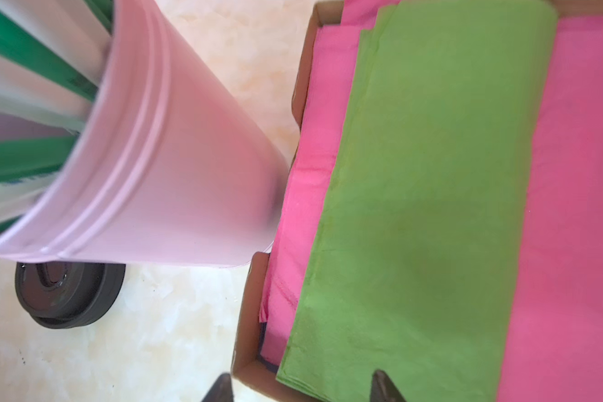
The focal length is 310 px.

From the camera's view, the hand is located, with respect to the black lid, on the right.
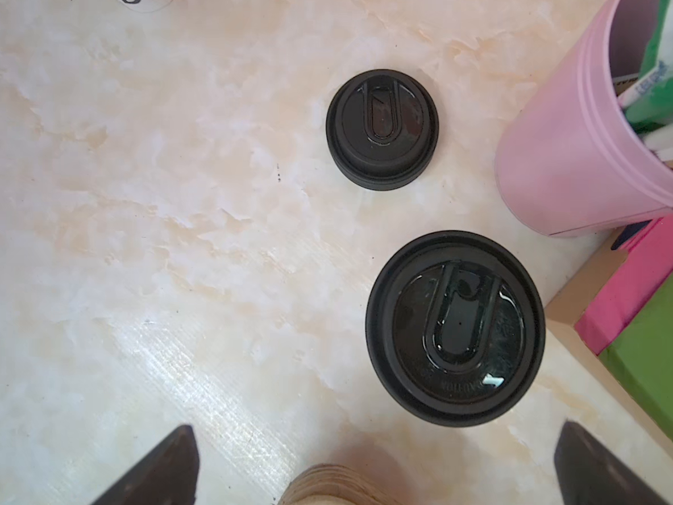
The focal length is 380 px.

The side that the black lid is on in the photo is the right.
